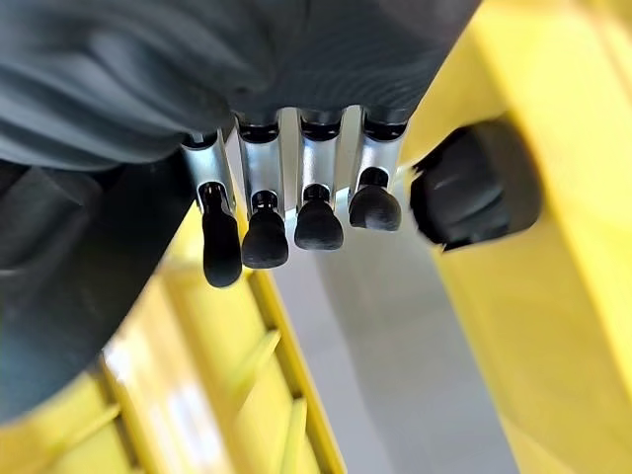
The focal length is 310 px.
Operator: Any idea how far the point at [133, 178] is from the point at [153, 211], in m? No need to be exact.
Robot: 0.01 m
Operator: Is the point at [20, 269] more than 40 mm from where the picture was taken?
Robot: yes
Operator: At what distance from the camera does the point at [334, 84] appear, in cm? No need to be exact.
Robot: 7 cm
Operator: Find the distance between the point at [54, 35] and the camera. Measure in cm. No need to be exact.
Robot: 4 cm
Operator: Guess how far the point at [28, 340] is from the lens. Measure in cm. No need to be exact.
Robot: 6 cm
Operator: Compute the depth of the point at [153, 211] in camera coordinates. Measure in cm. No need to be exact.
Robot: 8 cm
